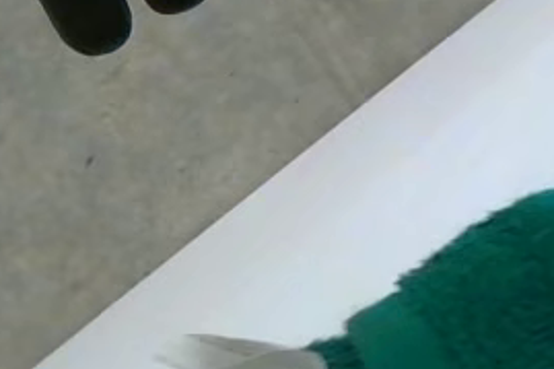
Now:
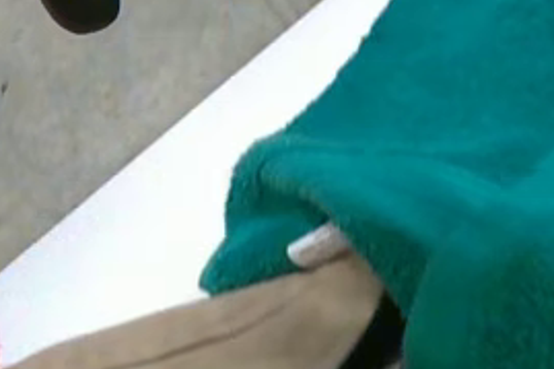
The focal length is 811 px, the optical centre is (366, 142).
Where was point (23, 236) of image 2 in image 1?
[99, 300]
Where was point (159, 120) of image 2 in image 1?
[230, 195]
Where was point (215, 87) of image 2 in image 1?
[284, 164]
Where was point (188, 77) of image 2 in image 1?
[259, 154]
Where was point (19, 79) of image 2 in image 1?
[103, 154]
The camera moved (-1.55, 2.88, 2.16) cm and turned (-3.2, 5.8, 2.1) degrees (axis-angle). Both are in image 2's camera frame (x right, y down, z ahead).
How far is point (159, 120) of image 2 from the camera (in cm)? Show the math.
In image 1: (230, 195)
Lens distortion: small
Corrected for the turn = (230, 195) rotated by (3.2, -5.8, -2.1) degrees = (146, 157)
Shift in y = 157 − 120 = 37 px
Pixels from centre = 157 − 142 = 15 px
Depth = (focal length × move down − pixels from centre × move ahead) / shift = (811 × 2.88 − 15 × 2.16) / 37 = (2335.68 − 32.4) / 37 = 2303.28 / 37 = 62.3 cm
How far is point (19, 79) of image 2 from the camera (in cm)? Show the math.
In image 1: (103, 154)
Lens distortion: small
Corrected for the turn = (103, 154) rotated by (3.2, -5.8, -2.1) degrees = (9, 120)
Shift in y = 120 − 79 = 41 px
Pixels from centre = 120 − 142 = -22 px
Depth = (focal length × move down − pixels from centre × move ahead) / shift = (811 × 2.88 − (-22) × 2.16) / 41 = (2335.68 − (-47.52)) / 41 = 2383.2 / 41 = 58.1 cm
